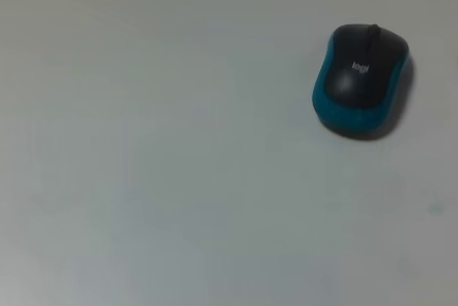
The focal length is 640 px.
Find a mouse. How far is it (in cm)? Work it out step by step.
Location: (358, 84)
Opposite edges: (344, 135), (374, 24)
Size in pixels = √((374 - 344)² + (135 - 24)²) = 115 px
Physical size ≈ 8.1 cm
Depth = focal length × physical size / size in pixels = 640 × 8.1 / 115 = 45.1 cm
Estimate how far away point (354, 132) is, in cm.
45.7
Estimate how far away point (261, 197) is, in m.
0.433
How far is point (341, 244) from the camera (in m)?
0.413
